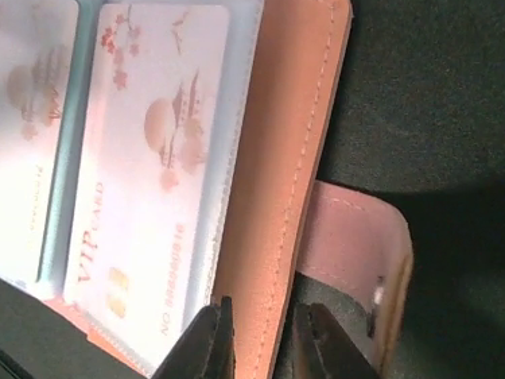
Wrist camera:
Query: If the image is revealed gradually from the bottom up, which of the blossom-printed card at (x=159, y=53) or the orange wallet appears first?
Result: The orange wallet
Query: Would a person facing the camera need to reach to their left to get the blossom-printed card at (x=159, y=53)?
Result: No
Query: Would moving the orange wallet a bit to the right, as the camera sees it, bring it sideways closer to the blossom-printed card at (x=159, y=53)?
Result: No
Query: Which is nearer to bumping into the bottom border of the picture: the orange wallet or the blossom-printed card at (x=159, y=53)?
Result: The orange wallet
